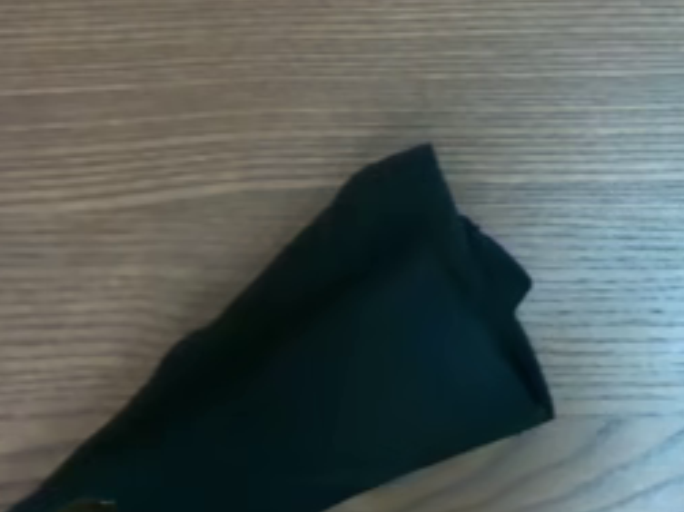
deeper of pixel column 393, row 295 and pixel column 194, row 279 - Pixel column 194, row 279
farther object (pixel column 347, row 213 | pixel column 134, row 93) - Pixel column 134, row 93
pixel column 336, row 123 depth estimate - 0.349 metres
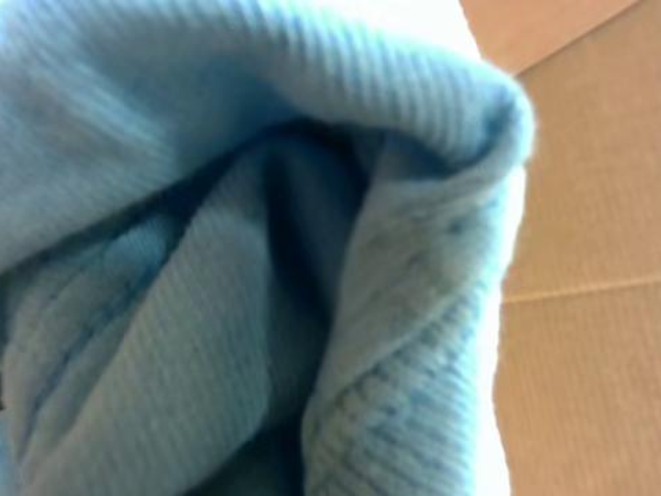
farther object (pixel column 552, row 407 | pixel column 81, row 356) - Pixel column 552, row 407
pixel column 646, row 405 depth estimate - 0.365 metres
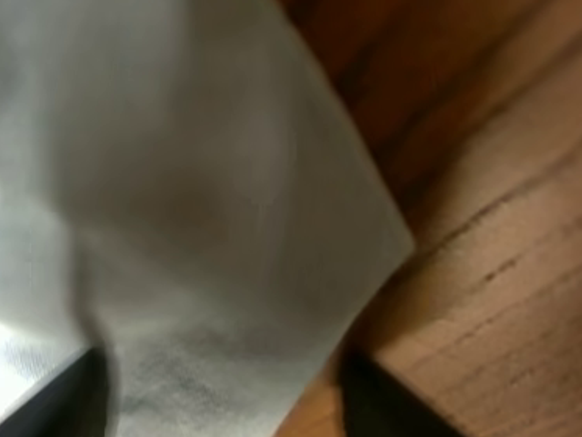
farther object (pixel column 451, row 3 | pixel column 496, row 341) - Pixel column 496, row 341
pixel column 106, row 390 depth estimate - 0.089 metres
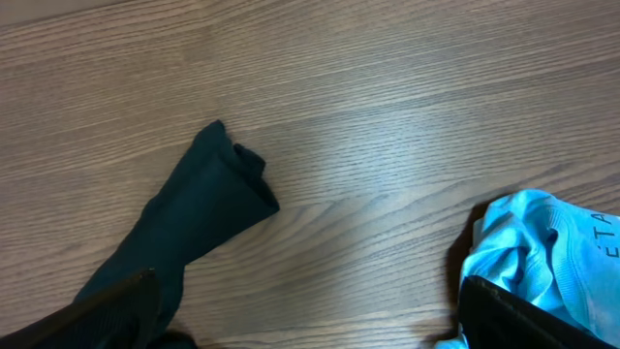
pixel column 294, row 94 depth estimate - 0.331 metres
